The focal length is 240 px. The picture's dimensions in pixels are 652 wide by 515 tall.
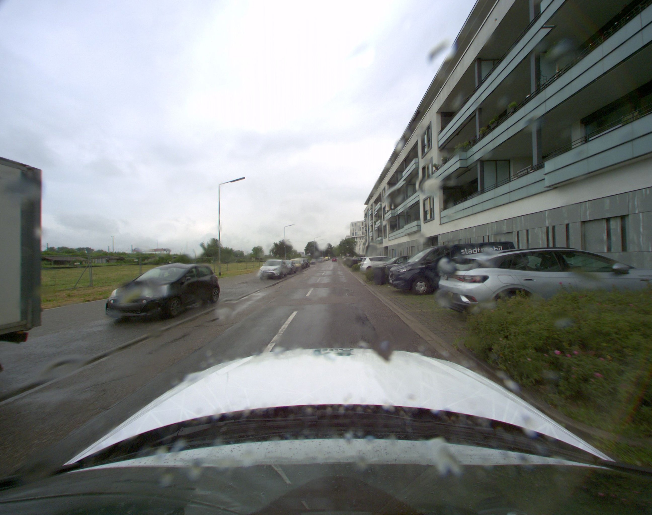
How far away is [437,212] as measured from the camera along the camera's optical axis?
23.2 m

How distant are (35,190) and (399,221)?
3848 centimetres

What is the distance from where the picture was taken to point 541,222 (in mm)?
11721

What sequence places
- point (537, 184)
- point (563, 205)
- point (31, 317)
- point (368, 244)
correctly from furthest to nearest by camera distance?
1. point (368, 244)
2. point (537, 184)
3. point (563, 205)
4. point (31, 317)

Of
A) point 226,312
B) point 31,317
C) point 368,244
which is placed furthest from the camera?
point 368,244

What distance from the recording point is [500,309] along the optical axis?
3.51 m

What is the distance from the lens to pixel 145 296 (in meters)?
6.43

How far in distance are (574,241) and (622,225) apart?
165 centimetres

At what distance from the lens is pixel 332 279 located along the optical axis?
17.9 metres

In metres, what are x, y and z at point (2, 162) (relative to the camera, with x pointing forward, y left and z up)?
(3.12, 4.19, 1.18)

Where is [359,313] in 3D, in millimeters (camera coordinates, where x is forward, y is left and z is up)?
(6534, -762, -1527)

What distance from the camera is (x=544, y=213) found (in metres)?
11.5

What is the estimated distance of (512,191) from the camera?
534 inches

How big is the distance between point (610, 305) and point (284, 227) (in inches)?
1997

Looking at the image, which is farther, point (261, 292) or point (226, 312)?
point (261, 292)

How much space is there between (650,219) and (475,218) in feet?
31.5

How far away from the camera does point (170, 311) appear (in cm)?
690

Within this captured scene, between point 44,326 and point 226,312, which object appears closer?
point 44,326

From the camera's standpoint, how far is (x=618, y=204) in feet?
27.9

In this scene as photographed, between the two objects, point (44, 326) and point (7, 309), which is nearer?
point (7, 309)

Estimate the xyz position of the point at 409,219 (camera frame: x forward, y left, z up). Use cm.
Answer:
(3848, -1242, 575)

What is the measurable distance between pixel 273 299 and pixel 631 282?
32.6ft

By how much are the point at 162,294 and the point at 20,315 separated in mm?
3599
